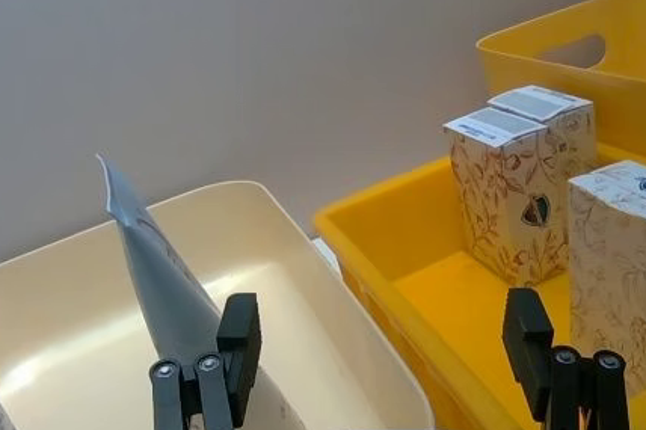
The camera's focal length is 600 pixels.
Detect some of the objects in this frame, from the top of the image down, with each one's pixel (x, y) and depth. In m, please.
- floral cardboard box: [568, 145], 0.349 m
- floral cardboard box: [513, 221], 0.345 m
- gray tube: [181, 320], 0.186 m

